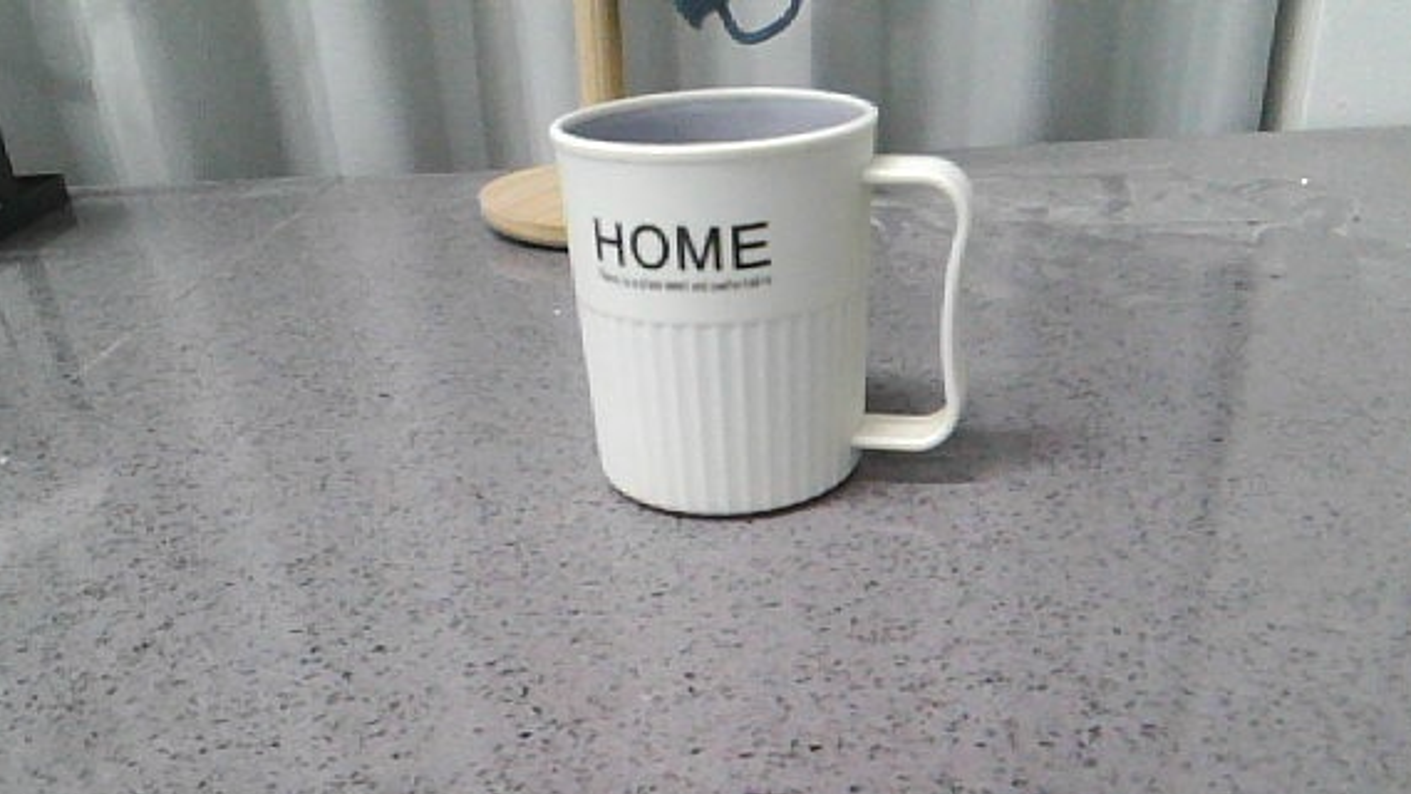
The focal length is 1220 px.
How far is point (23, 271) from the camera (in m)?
0.578
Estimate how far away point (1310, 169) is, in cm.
63.8
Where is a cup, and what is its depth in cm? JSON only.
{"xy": [732, 296], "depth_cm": 29.8}
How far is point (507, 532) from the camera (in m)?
0.331
